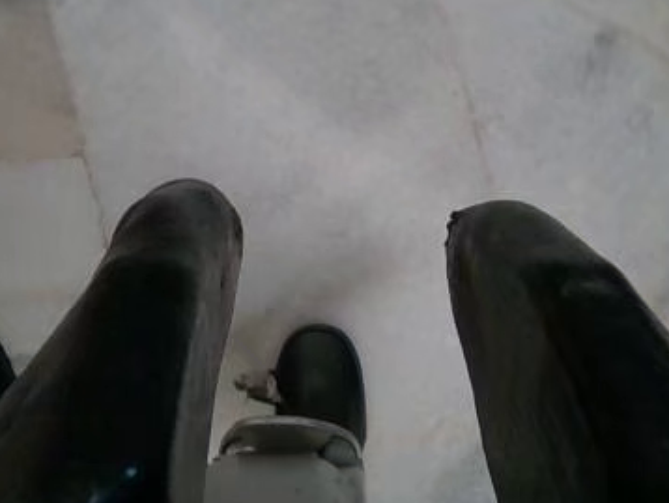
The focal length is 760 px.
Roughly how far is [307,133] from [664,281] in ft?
1.075

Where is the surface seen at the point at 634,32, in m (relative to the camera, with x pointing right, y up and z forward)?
(0.254, 0.186, 0.640)

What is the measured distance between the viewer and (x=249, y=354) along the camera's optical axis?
0.656 m

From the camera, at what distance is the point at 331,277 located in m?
0.652

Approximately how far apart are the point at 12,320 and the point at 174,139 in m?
0.210

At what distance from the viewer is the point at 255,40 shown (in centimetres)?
63.3

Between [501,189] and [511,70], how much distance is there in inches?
4.01

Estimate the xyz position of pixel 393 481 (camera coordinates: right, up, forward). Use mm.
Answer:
(49, -193, 664)

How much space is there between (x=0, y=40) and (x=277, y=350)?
35.9 cm

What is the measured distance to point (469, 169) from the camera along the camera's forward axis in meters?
0.647

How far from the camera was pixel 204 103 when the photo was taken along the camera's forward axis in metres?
0.637

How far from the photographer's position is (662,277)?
0.660m

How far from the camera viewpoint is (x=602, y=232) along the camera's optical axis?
25.81 inches

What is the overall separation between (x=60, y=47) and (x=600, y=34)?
46.2 centimetres

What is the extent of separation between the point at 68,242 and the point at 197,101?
164mm

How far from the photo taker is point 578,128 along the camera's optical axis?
64.6 cm

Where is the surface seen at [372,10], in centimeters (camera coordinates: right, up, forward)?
(3.2, 20.6, 63.3)

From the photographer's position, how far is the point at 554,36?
25.10 inches
